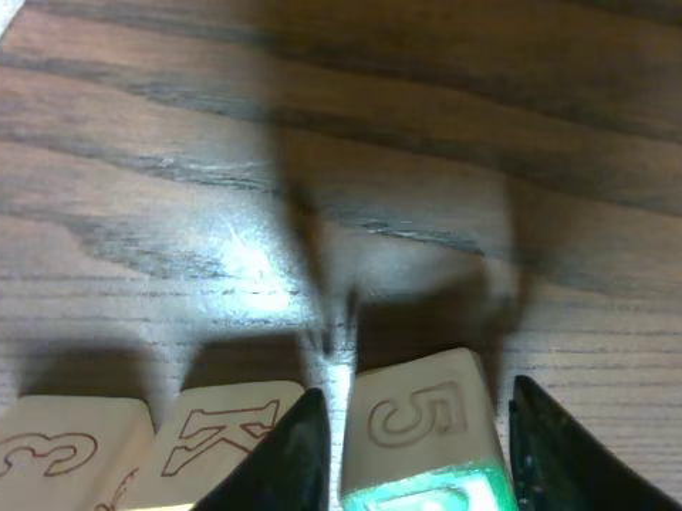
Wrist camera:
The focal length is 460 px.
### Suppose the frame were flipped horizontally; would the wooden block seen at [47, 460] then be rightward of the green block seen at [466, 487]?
yes

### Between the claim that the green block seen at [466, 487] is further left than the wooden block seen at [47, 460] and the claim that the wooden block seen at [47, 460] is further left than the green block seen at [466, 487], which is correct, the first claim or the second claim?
the second claim

